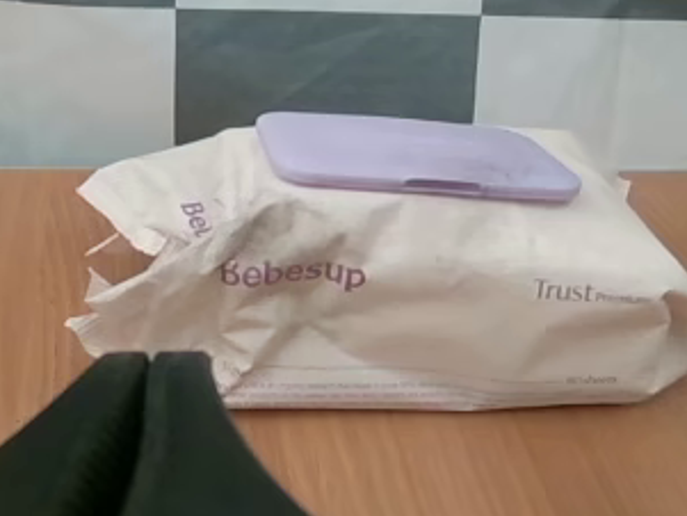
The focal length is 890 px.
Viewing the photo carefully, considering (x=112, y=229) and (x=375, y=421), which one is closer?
(x=375, y=421)

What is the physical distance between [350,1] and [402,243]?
19.0 centimetres

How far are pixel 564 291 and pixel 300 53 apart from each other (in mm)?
205

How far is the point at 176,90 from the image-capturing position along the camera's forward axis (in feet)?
1.423

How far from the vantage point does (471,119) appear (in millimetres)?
473

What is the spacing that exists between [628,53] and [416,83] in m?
0.115

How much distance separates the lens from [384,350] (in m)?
0.308

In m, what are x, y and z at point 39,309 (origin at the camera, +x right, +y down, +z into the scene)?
(-0.120, 0.020, 0.344)

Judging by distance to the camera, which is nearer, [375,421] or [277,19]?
[375,421]

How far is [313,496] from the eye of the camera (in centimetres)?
28.6

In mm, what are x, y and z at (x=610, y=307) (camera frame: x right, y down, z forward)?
(87, 16, 298)

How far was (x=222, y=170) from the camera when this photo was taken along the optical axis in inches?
12.68

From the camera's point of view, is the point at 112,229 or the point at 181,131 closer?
the point at 112,229

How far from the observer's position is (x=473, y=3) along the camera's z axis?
0.449 metres

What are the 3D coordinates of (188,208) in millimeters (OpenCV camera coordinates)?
(-55, -17, 311)

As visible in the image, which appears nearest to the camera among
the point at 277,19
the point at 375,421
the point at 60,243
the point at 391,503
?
the point at 391,503

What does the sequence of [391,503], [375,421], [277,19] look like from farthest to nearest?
[277,19], [375,421], [391,503]

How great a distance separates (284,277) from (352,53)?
19.3 centimetres

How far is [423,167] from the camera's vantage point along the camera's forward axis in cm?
30.3

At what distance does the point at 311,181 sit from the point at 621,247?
106 millimetres

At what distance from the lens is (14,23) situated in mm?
408

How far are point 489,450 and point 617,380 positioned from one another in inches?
2.07

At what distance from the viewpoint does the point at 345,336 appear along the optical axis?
0.304m
